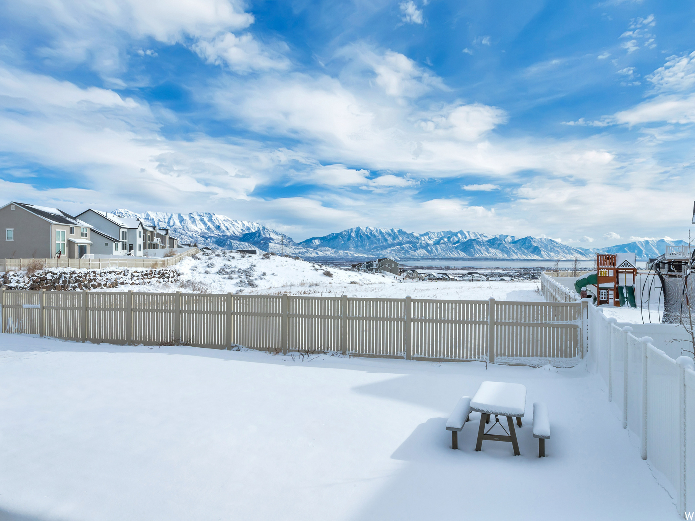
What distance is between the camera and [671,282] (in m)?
13.9

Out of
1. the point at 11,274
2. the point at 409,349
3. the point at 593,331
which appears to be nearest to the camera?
the point at 593,331

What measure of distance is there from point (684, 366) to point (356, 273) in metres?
49.6

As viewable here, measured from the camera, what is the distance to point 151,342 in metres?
10.6

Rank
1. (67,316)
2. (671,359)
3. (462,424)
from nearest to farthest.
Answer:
(671,359) → (462,424) → (67,316)

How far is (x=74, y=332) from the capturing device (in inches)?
438

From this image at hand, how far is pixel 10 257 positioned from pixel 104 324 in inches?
1367

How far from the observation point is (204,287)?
29.9m

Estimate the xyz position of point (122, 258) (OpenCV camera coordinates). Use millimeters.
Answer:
(-19870, -198, 36497)

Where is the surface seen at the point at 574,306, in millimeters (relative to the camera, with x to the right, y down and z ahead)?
(4639, 938, 8670)

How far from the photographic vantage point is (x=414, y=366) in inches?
350

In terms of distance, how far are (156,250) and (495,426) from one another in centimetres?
5224

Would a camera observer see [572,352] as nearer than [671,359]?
No

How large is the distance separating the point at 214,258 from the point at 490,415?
45.5 metres

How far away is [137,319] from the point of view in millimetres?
10684

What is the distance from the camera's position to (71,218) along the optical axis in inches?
1735

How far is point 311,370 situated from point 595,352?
17.5 feet

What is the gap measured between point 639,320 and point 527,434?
1243 cm

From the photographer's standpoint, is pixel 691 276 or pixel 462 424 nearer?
pixel 462 424

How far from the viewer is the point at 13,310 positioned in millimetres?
11763

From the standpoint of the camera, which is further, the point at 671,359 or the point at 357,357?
the point at 357,357

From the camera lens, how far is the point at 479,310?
9.07 meters

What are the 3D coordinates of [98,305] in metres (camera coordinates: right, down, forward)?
(-6.59, 1.18, 10.92)
